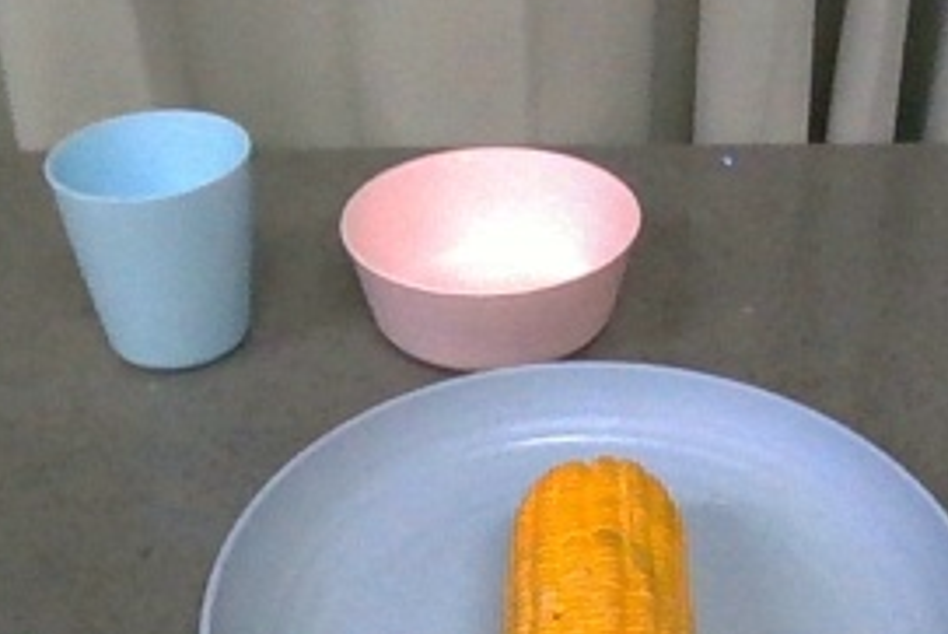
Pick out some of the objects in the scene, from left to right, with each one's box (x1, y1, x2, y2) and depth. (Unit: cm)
- light blue cup: [45, 109, 252, 371]; 49.9 cm
- pink bowl: [339, 147, 640, 371]; 60.5 cm

